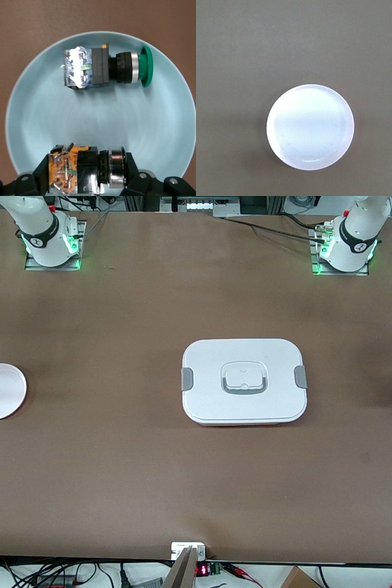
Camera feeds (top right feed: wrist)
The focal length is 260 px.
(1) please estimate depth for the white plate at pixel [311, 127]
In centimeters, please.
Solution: It's roughly 56.3 cm from the lens.
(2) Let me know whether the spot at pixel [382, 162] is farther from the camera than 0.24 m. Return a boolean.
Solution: True
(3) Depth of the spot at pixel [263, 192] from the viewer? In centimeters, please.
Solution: It's about 57.5 cm away.
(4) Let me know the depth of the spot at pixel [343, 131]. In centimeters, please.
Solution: 56.4 cm or so.
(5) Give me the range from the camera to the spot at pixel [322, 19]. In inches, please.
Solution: 21.6 in.
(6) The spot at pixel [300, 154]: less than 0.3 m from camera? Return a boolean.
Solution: False
